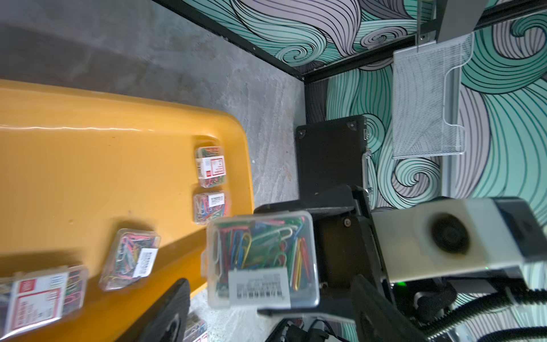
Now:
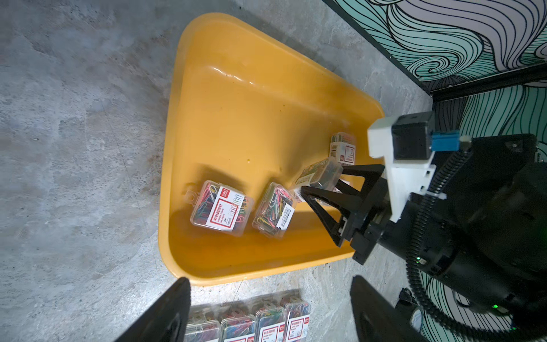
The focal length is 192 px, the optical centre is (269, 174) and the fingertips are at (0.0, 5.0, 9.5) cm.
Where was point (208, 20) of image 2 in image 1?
out of view
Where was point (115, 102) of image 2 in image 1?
out of view
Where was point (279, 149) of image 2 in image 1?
[120, 188]
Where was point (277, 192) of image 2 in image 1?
[126, 241]
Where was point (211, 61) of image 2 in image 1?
out of view
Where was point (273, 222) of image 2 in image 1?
[128, 274]
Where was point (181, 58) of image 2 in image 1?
out of view
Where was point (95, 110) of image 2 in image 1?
out of view
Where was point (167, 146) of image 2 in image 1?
out of view
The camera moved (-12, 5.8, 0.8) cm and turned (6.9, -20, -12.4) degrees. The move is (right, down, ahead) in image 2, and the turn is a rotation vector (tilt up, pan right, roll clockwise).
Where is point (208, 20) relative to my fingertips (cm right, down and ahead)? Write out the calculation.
Match in image 1: out of view, so can't triangulate
Depth by eye ≈ 17.5 cm
Right of the camera ≈ -5.6 cm
Down from the camera ≈ -13.2 cm
From the fingertips = (right, down, depth) − fingertips = (-5.6, -13.2, 17.5) − (0.0, 5.0, 9.5) = (-5.6, -18.2, 8.0) cm
Between the fingers? no
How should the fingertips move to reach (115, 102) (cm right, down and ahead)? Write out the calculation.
Match in image 1: out of view, so can't triangulate
Depth by eye ≈ 19.7 cm
Right of the camera ≈ -15.9 cm
Down from the camera ≈ -7.0 cm
From the fingertips = (right, down, depth) − fingertips = (-15.9, -7.0, 19.7) − (0.0, 5.0, 9.5) = (-15.9, -12.0, 10.2) cm
Between the fingers? no
